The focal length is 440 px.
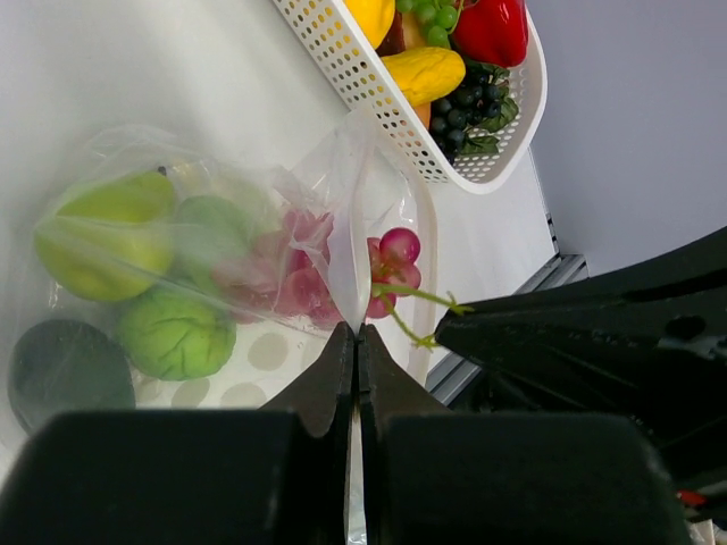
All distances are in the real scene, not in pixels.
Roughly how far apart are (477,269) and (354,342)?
1.518 ft

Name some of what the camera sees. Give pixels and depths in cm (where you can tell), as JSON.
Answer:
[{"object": "zipper strip", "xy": [426, 261]}, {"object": "yellow-green pear", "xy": [97, 233], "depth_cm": 25.7}, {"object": "dark avocado", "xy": [63, 366], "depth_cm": 27.6}, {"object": "basket", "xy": [375, 97], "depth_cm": 37.8}]

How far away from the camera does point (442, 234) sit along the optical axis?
0.517 metres

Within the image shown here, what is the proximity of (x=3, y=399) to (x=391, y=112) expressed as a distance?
0.341 metres

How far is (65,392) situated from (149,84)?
21.7 cm

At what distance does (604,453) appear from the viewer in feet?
0.103

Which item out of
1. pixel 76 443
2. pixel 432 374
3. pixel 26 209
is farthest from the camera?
pixel 432 374

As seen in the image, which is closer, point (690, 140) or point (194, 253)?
point (194, 253)

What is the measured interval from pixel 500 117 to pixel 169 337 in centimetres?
41.0

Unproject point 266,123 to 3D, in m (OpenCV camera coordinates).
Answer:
(-0.084, -0.130, 0.373)

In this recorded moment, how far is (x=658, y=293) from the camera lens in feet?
0.435

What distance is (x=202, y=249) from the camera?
28.7cm

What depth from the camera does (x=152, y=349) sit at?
10.49 inches

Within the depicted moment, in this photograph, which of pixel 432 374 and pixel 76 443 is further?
pixel 432 374

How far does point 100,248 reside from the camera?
0.258 meters

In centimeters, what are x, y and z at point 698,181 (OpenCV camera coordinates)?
(44.3, -12.7, 58.3)

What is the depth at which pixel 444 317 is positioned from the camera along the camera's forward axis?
17.1cm

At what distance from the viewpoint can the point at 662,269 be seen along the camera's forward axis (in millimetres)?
135
